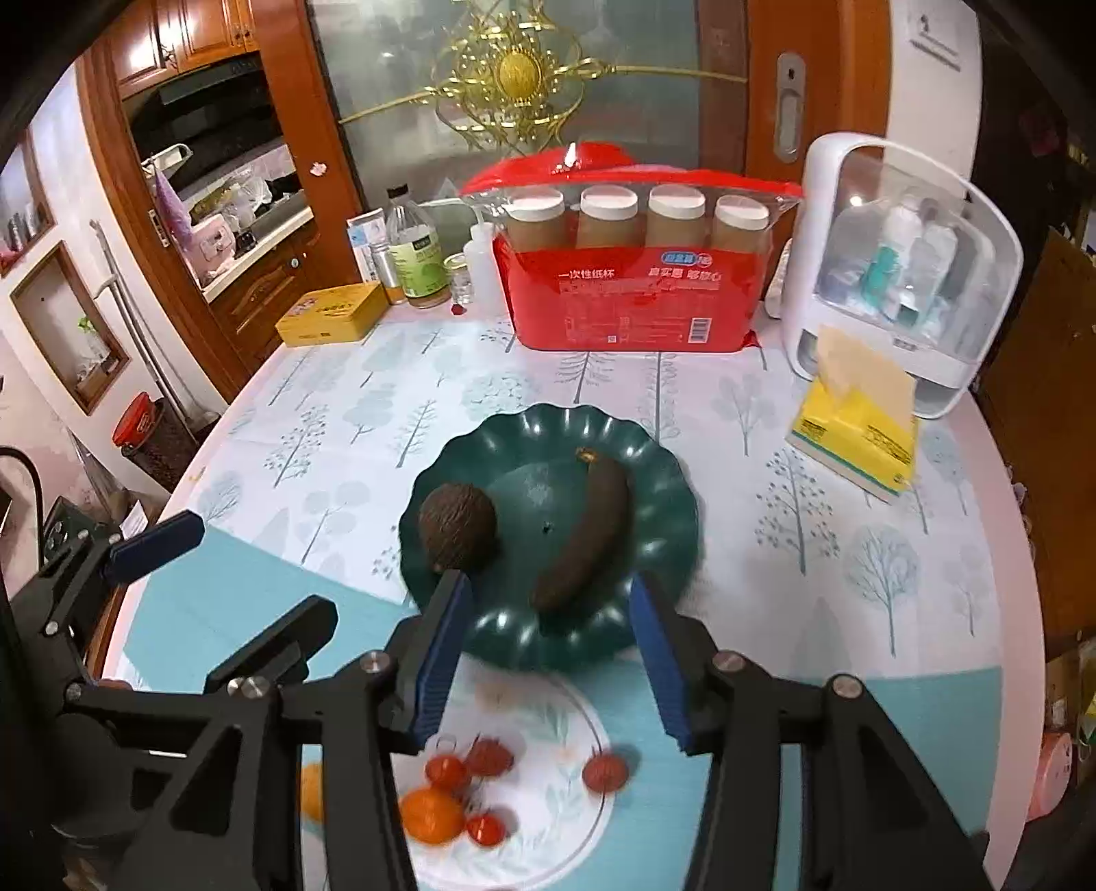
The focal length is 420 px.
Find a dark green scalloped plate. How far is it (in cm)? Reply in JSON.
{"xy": [658, 494], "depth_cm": 33.9}
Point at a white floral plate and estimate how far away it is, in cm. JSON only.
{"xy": [569, 816], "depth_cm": 21.5}
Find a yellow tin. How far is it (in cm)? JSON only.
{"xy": [333, 312], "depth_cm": 54.4}
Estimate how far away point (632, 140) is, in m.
0.43
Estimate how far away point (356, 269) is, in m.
0.65
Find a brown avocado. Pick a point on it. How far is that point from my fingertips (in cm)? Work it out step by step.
Where the fingertips would meet: pixel (553, 587), depth ≈ 12.9 cm
Brown avocado: pixel (457, 525), depth ≈ 29.7 cm
Forward = object depth - fingertip depth = 29.7 - 12.9 = 16.8 cm
Right of the fingertips ≈ -6.8 cm
Down from the fingertips ≈ 0.2 cm
Distance = √(forward² + right² + down²) = √(16.8² + (-6.8)² + 0.2²) = 18.1 cm
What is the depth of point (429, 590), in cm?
30.8
